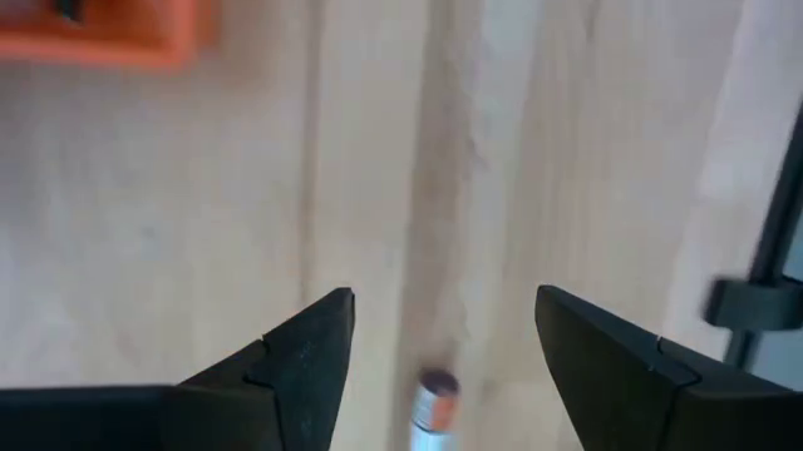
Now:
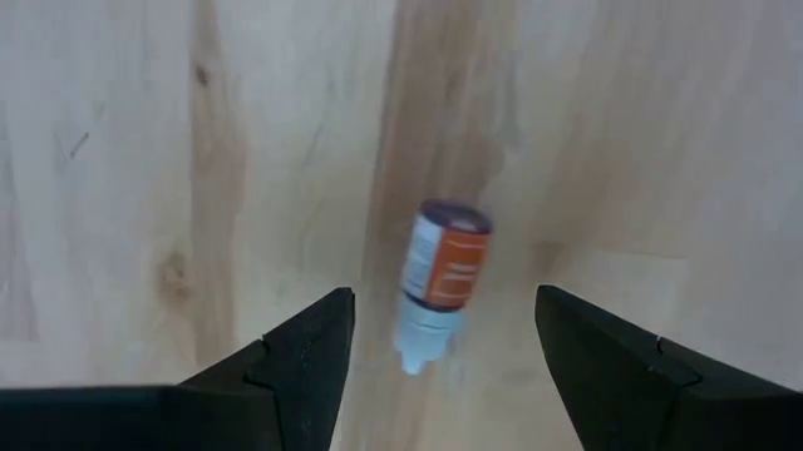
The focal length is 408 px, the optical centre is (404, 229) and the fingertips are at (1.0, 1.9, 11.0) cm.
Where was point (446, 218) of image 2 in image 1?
[435, 388]
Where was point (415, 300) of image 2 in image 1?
[423, 429]
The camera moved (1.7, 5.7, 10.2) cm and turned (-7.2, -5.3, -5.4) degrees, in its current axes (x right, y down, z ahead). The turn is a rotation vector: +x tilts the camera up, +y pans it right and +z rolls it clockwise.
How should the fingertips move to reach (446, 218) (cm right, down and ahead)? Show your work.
Match in image 1: (435, 388)
Lens distortion: small
Without the rotation = (435, 388) rotated by (7.2, 5.3, 5.4) degrees = (459, 337)
Parallax in y = 337 - 218 = 119 px
Pixels from centre = 337 - 229 = 108 px
Depth = (focal length · move down - pixels from centre · move ahead) / parallax = (408 · 5.7 - 108 · 10.2) / 119 = (2325.6 - 1101.6) / 119 = 1224 / 119 = 10.3 cm
Right of the camera = (x - centre x) · depth / focal length = (446 - 404) · 10.3 / 408 = 1.1 cm
Down from the camera = (y - centre y) · depth / focal length = (218 - 229) · 10.3 / 408 = -0.3 cm
From the fingertips = (right, down, depth) - fingertips = (1.1, -0.3, 10.3) - (1.0, 1.9, 11.0) = (0.1, -2.2, -0.7) cm
Between the fingers? no
